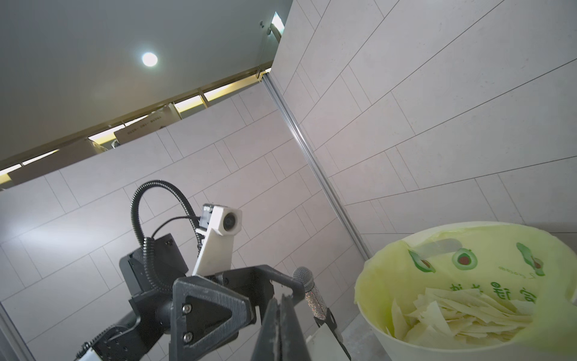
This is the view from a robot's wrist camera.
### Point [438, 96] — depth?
roughly 41 cm

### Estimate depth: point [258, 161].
roughly 81 cm

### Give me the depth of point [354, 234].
roughly 82 cm

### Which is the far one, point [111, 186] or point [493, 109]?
point [111, 186]

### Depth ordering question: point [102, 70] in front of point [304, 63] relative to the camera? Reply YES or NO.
NO

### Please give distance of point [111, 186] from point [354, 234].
roughly 89 cm

